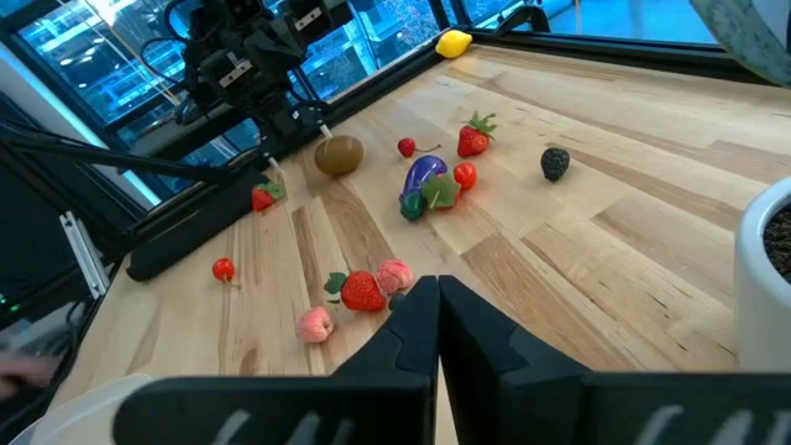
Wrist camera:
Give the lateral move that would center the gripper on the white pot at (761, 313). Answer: Looks like 11.5 centimetres right.
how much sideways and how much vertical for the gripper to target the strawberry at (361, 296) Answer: 4.2 centimetres left and 10.7 centimetres down should do it.
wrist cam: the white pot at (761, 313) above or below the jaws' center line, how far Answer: Offset is 2.2 centimetres down.
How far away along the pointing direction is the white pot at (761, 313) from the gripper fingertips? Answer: Around 2.3 centimetres forward.
